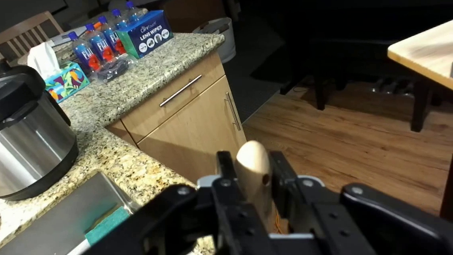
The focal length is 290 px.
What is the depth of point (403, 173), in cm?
133.7
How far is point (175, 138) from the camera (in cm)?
111.5
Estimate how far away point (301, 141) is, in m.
1.70
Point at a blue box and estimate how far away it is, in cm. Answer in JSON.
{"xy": [148, 33], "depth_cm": 115.8}
